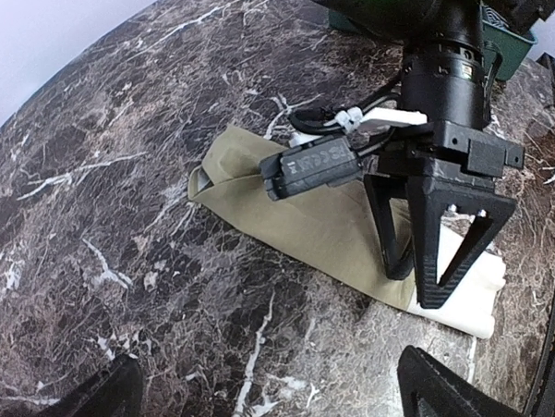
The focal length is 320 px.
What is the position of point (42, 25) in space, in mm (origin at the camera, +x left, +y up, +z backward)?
(362, 286, -340)

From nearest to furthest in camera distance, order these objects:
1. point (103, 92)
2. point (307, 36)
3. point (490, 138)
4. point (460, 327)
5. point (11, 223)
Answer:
1. point (490, 138)
2. point (460, 327)
3. point (11, 223)
4. point (103, 92)
5. point (307, 36)

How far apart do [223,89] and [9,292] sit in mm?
317

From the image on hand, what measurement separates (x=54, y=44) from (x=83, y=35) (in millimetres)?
56

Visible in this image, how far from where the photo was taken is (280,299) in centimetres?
22.9

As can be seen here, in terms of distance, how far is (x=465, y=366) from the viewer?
0.197 meters

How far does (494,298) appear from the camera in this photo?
221 millimetres

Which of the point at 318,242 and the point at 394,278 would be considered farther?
the point at 318,242

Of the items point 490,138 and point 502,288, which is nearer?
point 490,138

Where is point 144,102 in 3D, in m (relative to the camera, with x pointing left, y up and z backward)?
(0.155, 0.124, -0.334)

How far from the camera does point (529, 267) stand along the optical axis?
232 millimetres

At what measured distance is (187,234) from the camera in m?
0.255

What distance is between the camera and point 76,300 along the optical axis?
22.5cm

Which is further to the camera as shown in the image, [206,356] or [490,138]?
[206,356]

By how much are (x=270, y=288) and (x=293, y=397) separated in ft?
0.271

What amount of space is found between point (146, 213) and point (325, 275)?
0.532ft

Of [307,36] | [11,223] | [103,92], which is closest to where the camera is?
[11,223]

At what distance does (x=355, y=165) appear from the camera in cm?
16.4

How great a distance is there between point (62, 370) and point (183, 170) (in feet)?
0.693

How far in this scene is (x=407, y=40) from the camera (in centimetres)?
16.2

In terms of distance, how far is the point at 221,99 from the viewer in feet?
1.082

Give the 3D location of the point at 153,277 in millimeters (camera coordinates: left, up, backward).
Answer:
(99, -56, -237)

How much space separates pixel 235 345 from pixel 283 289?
0.179 feet
